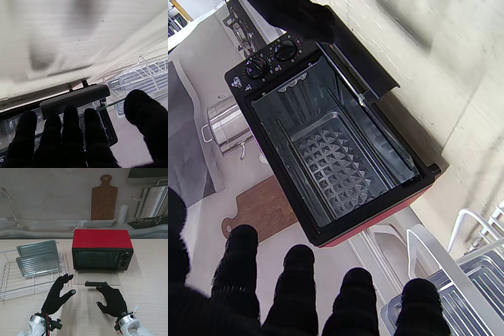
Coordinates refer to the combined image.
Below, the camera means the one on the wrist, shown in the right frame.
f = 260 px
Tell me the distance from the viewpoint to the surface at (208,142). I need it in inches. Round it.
~30in

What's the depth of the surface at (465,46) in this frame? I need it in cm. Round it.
~22cm

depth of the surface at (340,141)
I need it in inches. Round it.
~21in

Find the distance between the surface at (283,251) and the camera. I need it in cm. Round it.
~63cm

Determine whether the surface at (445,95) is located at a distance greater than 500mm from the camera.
No

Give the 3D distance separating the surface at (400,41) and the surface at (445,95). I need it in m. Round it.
~0.08m

